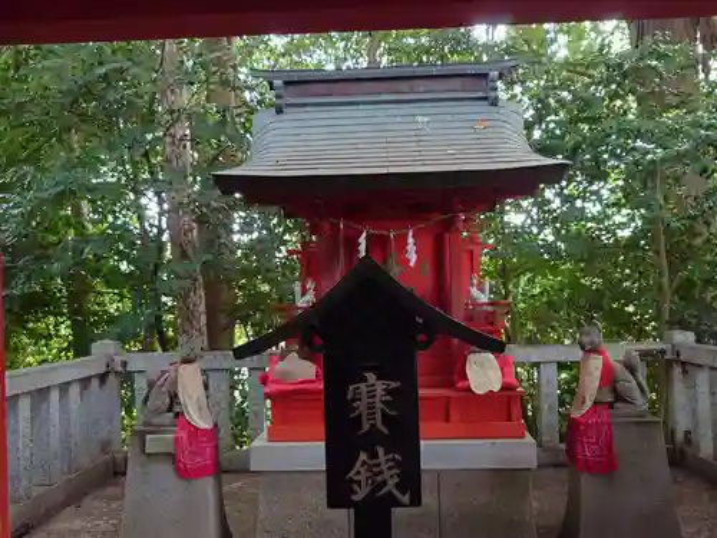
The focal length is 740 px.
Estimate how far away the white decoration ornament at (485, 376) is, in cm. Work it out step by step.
Endpoints: (483, 351), (483, 394)
Actual size ≈ 25.9 cm
Apparent size = 394 - 351 = 43 px
Distance = focal length · actual size / apparent size = 740 · 25.9 / 43 = 445.7 cm
